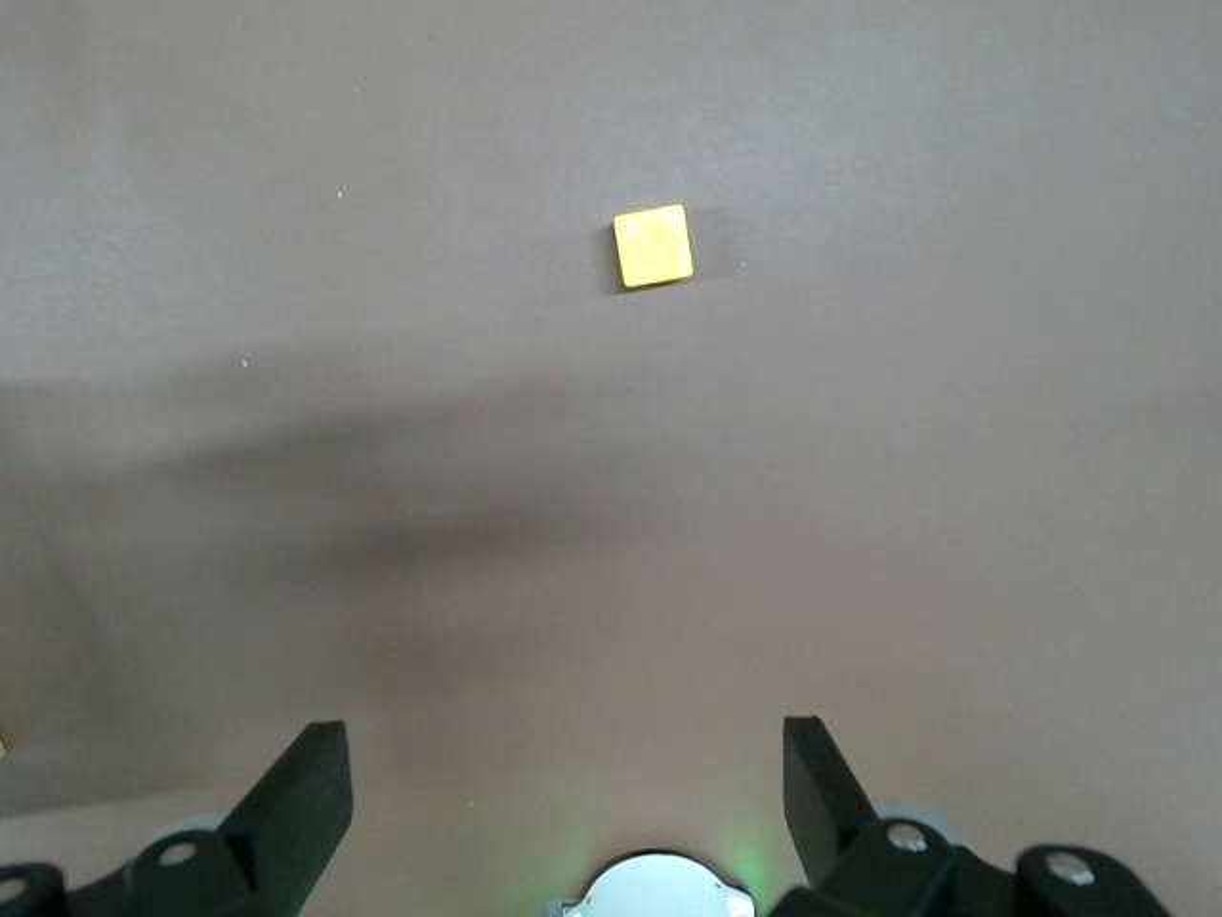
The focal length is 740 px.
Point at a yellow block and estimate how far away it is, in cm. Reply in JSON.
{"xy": [652, 237], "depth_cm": 51.7}
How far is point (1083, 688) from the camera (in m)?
0.66
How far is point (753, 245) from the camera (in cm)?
56.3
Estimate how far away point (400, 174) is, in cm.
55.1
